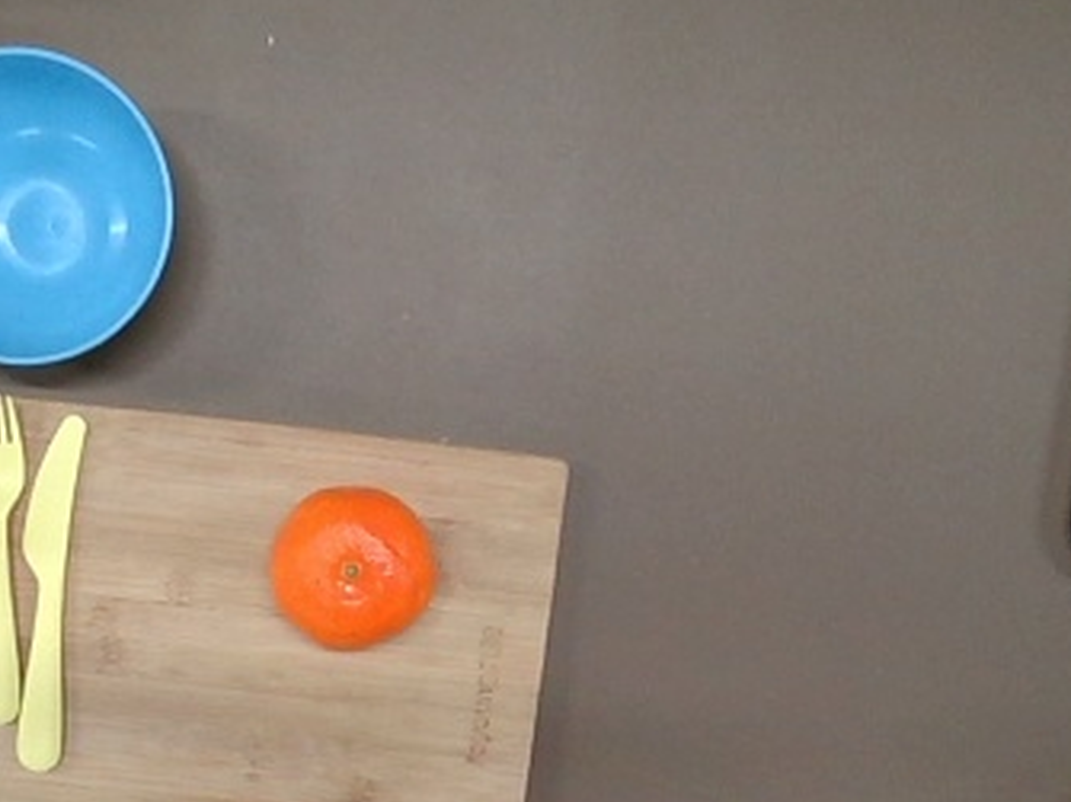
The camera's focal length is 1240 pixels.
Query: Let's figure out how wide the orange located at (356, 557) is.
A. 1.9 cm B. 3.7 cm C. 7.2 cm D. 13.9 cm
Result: C. 7.2 cm
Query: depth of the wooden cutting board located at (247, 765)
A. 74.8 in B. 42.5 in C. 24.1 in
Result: C. 24.1 in
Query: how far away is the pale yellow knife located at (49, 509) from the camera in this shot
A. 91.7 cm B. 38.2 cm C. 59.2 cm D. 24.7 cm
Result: C. 59.2 cm
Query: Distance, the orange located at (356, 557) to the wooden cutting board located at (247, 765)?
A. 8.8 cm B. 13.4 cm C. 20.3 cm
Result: B. 13.4 cm
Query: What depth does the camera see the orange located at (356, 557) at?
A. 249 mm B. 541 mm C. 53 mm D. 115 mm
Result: B. 541 mm
